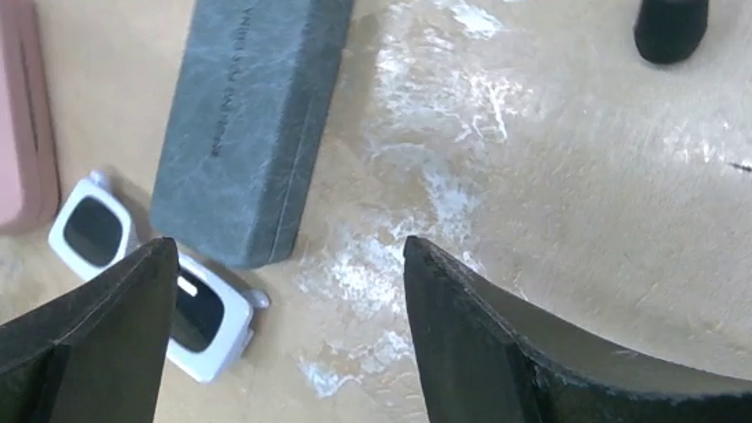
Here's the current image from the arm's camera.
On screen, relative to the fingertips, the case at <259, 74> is higher.
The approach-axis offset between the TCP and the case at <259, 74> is 12.4 centimetres.
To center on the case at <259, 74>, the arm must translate left.
